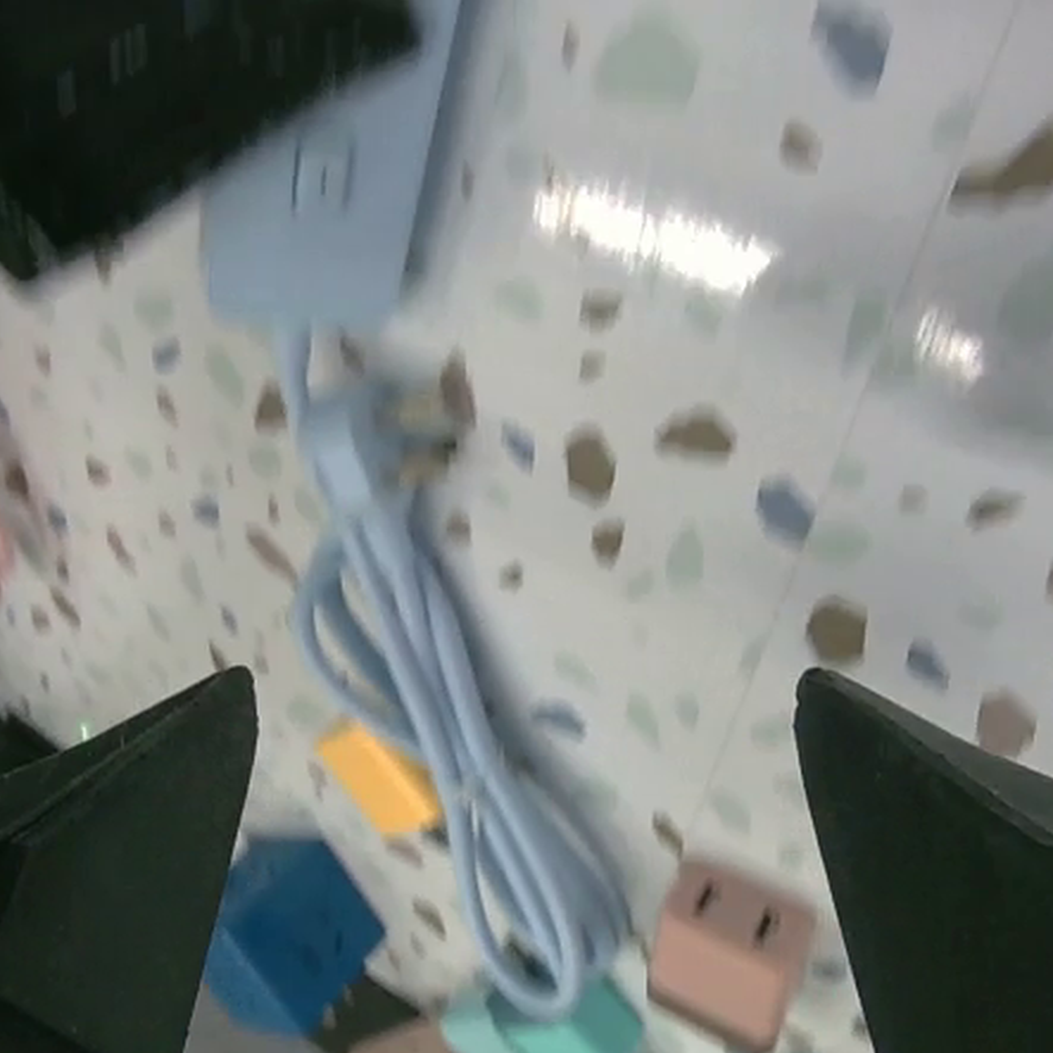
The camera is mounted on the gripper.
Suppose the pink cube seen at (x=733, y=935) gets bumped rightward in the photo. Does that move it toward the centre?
no
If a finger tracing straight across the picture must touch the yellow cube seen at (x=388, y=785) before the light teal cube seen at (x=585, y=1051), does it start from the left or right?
left
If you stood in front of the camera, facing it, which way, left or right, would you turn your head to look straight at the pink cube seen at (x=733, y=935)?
left
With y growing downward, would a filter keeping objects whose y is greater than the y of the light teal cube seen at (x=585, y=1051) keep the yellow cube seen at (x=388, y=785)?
no
